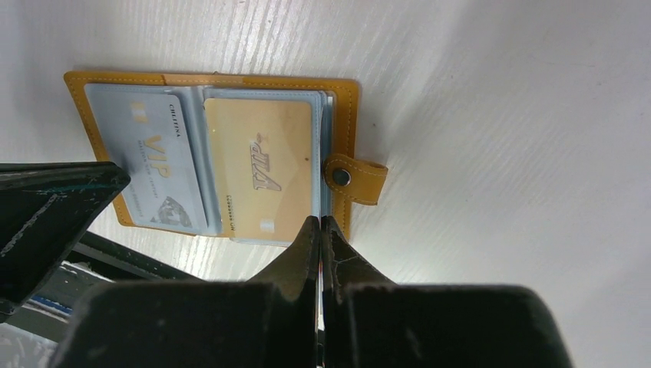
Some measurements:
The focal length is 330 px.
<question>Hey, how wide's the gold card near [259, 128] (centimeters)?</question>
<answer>approx. 5.6 cm</answer>
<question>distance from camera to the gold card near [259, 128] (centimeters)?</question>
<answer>approx. 17.1 cm</answer>
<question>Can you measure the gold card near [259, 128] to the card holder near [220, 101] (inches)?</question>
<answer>approx. 0.9 in</answer>
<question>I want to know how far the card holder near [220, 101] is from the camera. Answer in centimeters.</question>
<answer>approx. 16.8 cm</answer>
